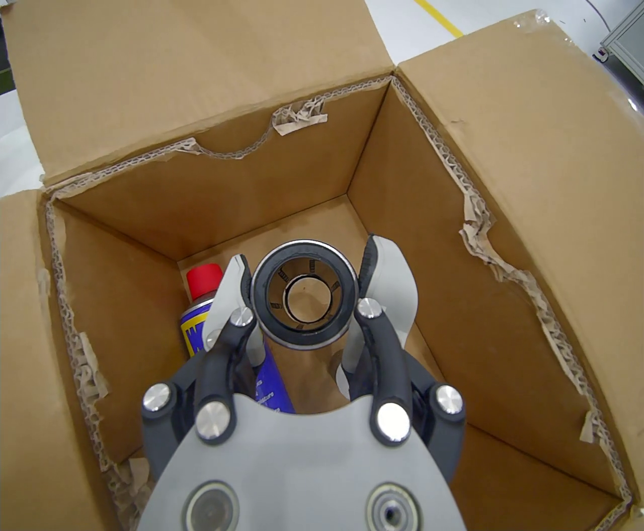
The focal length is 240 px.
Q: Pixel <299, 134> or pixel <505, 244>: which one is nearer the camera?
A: pixel <505, 244>
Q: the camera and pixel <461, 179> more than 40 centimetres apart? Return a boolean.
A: false
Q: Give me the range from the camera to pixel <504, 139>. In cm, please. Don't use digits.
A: fourteen centimetres
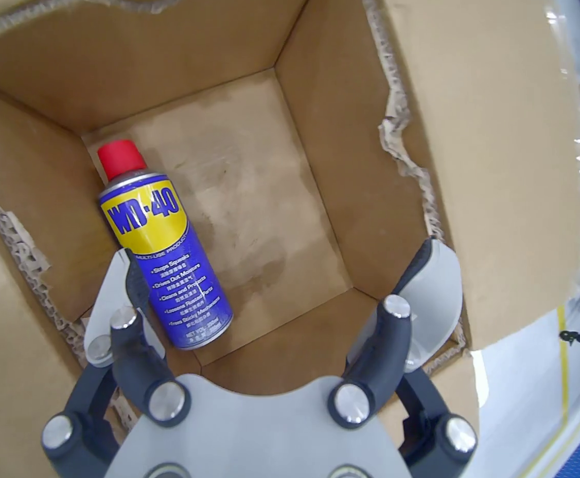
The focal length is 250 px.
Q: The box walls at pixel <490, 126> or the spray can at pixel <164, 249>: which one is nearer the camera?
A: the box walls
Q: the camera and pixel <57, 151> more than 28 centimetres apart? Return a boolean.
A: false
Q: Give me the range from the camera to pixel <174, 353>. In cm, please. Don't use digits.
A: twenty-three centimetres
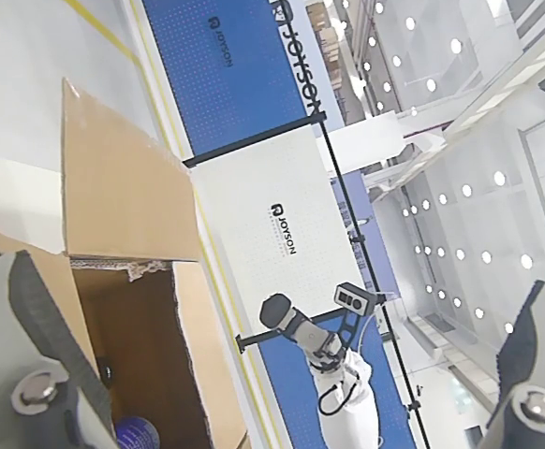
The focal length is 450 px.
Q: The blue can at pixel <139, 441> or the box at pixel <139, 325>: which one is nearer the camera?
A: the blue can
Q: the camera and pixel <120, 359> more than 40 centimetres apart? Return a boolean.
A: true
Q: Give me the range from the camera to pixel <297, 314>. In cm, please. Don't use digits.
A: seventy-three centimetres
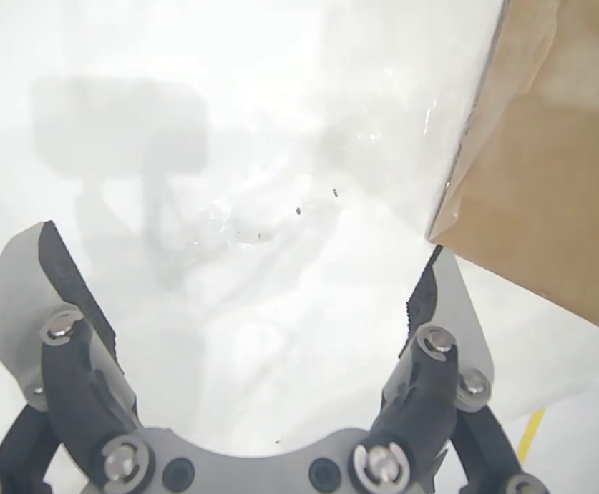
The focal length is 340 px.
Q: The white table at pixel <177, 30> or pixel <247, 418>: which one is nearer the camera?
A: the white table at pixel <177, 30>
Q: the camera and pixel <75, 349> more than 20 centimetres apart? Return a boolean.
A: false
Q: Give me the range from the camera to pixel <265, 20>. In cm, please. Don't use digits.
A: fourteen centimetres
